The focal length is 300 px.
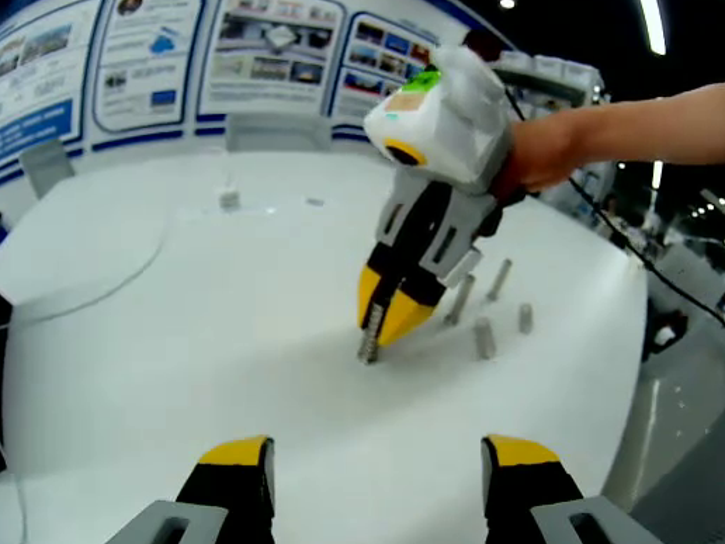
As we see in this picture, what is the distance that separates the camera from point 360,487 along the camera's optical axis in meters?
0.146

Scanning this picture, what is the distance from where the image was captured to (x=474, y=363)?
0.261 metres

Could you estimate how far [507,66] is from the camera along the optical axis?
1994 mm

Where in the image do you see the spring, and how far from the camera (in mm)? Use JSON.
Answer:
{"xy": [368, 349], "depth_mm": 233}

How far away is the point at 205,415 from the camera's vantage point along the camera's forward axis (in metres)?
0.165

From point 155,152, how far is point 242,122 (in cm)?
119.1

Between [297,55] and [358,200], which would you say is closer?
[358,200]

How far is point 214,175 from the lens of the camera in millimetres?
642

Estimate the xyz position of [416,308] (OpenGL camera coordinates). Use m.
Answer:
(0.036, -0.024, -0.197)

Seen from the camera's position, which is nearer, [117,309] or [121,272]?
[117,309]

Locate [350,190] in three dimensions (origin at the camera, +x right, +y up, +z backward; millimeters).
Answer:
(-28, 190, -679)

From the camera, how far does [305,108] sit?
6.593ft

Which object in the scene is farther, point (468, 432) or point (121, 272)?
point (121, 272)

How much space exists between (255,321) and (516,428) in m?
0.247

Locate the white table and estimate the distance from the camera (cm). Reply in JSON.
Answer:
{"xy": [201, 380], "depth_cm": 18.8}

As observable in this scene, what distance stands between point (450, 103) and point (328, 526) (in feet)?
0.779

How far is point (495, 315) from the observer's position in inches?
13.48

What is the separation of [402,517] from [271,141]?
1.131 m

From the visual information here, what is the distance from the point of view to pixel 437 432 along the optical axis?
190 mm
